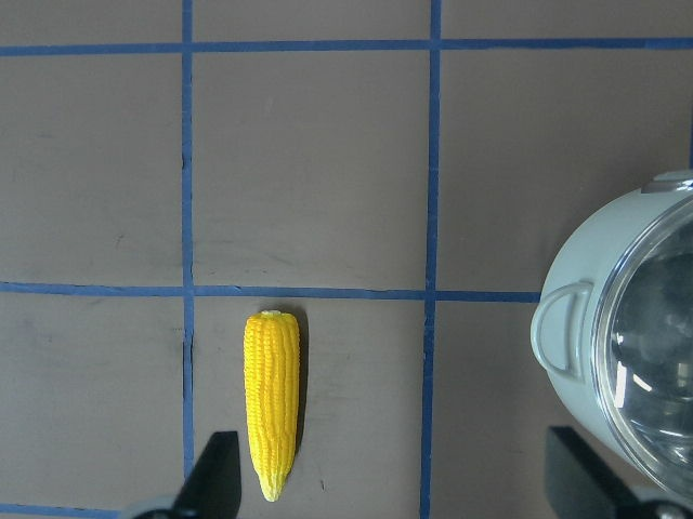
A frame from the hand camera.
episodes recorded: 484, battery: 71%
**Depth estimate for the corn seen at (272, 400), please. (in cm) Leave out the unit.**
45.7

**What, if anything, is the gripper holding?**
The gripper is not holding anything.

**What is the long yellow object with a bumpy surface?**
An ear of corn

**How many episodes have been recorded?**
484 episodes have been recorded.

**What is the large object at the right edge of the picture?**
A pot with a glass lid

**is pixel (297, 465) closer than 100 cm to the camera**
yes

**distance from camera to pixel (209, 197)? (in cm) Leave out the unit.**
49.7

